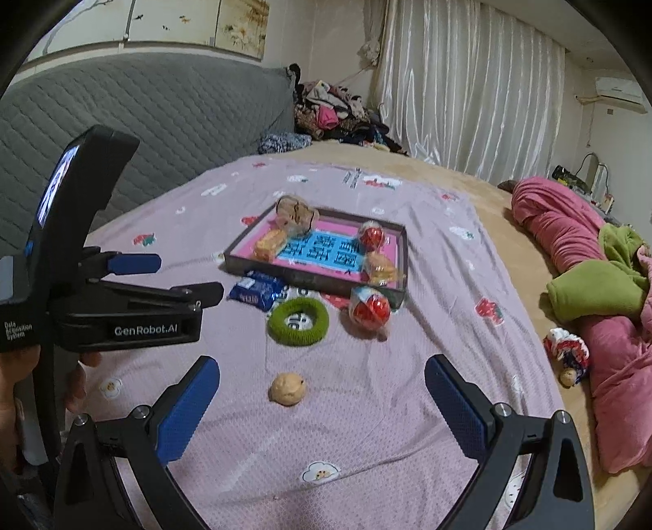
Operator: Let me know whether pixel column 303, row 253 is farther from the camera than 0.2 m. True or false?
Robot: True
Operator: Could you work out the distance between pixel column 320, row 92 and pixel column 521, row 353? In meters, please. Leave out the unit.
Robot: 2.155
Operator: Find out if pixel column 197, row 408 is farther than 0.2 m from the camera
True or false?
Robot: False
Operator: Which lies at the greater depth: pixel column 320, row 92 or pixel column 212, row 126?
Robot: pixel column 320, row 92
